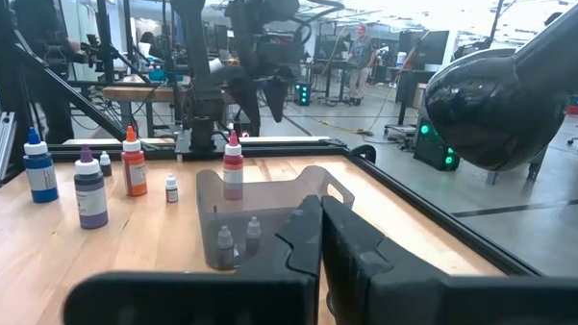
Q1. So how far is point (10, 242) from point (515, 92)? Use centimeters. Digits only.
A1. 61.1

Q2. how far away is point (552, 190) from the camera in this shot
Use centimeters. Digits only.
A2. 279.9

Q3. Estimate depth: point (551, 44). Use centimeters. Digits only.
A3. 25.5

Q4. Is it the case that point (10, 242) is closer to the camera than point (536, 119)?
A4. no

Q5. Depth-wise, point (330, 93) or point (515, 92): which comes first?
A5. point (515, 92)

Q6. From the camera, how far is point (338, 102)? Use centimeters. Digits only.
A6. 483.1

